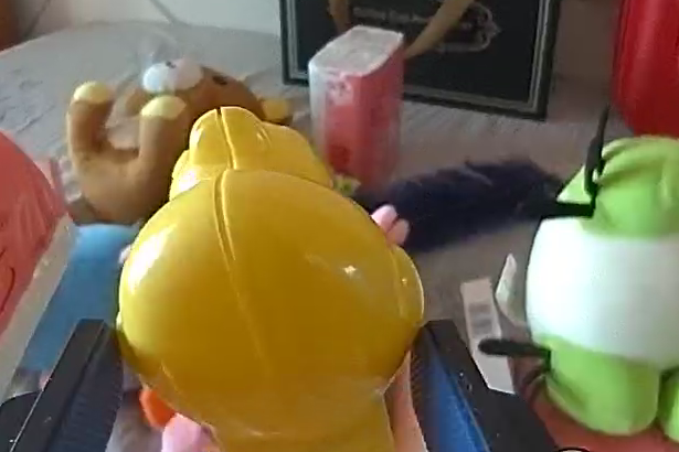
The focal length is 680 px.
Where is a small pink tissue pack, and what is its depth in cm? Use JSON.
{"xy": [358, 97], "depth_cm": 49.0}
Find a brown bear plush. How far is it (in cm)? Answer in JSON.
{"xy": [148, 130], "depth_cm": 45.5}
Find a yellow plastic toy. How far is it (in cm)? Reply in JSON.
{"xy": [268, 319], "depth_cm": 10.6}
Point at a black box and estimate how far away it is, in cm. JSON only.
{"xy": [423, 20], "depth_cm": 62.4}
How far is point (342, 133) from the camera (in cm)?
50.6
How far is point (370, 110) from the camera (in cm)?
49.8
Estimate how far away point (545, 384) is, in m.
0.292
